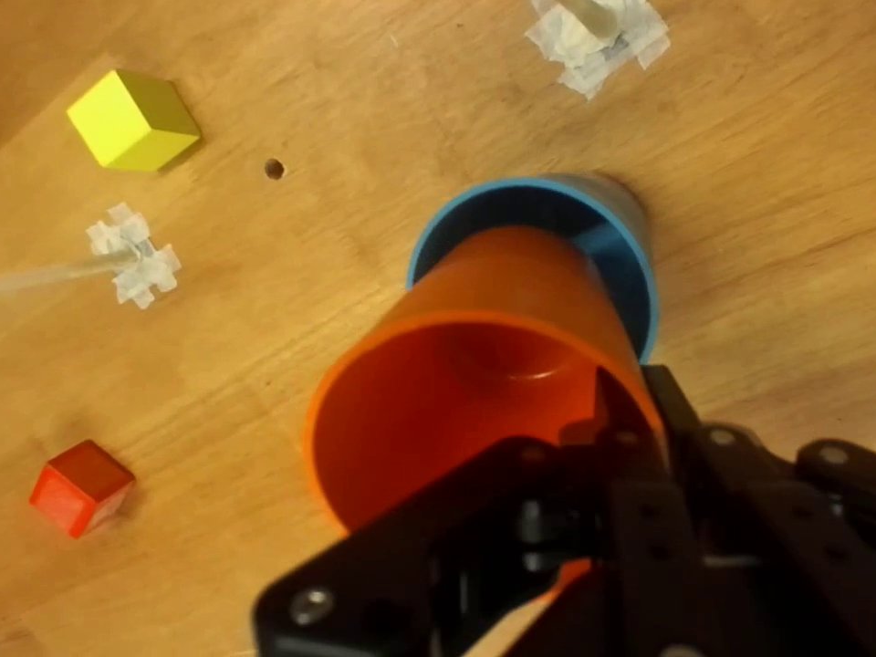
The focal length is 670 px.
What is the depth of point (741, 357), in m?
0.272
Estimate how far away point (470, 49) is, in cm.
26.2
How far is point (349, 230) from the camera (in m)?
0.303
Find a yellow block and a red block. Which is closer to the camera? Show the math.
Yellow block: at (136, 126), depth ≈ 28.1 cm
Red block: at (83, 482), depth ≈ 37.3 cm
Compare the depths: 28.1 < 37.3
Closer: yellow block
